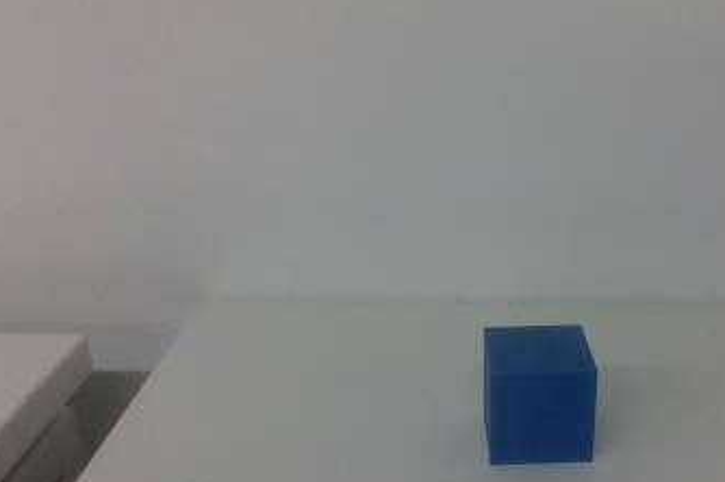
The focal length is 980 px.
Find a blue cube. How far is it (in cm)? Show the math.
Position in the image: (539, 361)
Endpoints: (540, 326), (540, 461)
Apparent size = 461 - 326 = 135 px
Real size ≈ 6.5 cm
Distance from the camera = focal length × real size / apparent size = 980 × 6.5 / 135 = 47.2 cm
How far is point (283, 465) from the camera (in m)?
0.467
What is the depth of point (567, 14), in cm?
55.9
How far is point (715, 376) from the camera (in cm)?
54.5
